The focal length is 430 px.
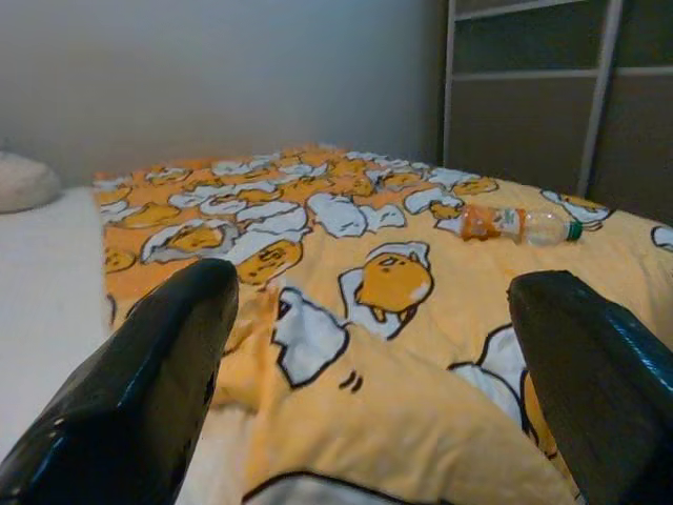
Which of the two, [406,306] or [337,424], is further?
[406,306]

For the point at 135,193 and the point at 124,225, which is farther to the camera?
the point at 135,193

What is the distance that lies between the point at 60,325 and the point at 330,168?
0.80 metres

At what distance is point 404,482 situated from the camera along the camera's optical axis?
358 mm

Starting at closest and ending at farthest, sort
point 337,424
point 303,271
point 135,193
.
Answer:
point 337,424 → point 303,271 → point 135,193

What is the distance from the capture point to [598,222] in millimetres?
765

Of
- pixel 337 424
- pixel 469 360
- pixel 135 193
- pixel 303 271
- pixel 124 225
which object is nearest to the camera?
pixel 337 424

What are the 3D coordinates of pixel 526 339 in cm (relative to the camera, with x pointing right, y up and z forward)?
(4.1, -1.9, 9.5)

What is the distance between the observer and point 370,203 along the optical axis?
2.951ft

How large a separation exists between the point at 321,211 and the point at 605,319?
2.650 feet

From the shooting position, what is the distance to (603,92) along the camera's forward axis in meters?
1.39

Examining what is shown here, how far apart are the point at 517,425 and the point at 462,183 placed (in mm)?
663

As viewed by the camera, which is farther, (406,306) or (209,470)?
(406,306)

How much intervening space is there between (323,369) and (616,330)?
1.118 feet

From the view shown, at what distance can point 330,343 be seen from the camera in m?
0.43

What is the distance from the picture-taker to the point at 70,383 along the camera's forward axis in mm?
62

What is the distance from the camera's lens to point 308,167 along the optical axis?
1.26 m

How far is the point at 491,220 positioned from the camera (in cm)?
70.2

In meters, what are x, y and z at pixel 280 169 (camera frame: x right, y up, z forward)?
(-0.176, 0.239, 1.259)

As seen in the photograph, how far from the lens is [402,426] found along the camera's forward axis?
1.207 ft

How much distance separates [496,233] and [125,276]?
601 millimetres

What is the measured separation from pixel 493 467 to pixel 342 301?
25.2cm

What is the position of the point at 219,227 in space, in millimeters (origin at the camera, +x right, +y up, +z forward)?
(-238, 48, 848)
